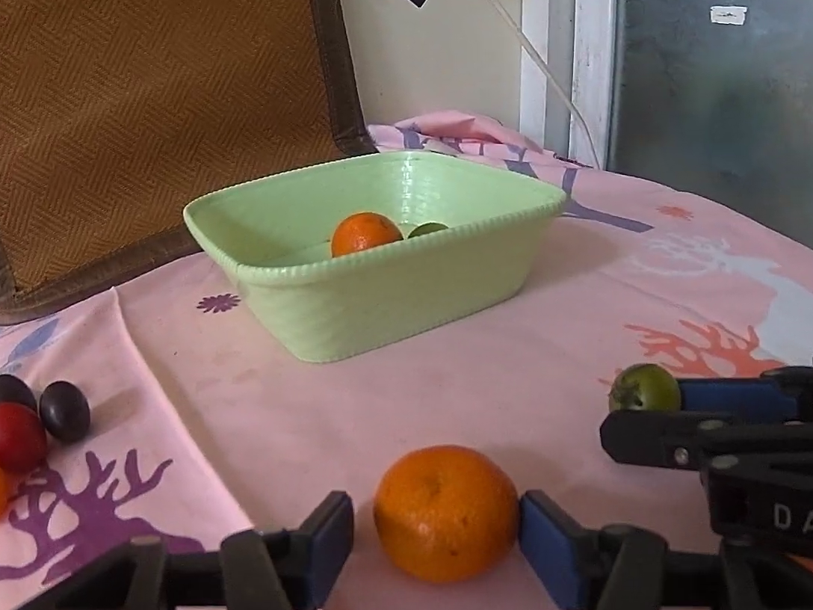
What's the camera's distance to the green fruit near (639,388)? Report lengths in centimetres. 18.4
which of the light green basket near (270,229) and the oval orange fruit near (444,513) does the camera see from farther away light green basket
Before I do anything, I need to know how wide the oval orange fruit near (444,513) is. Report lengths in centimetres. 3.8
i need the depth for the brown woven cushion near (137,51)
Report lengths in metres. 0.346
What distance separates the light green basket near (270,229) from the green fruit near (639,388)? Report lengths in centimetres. 25.6
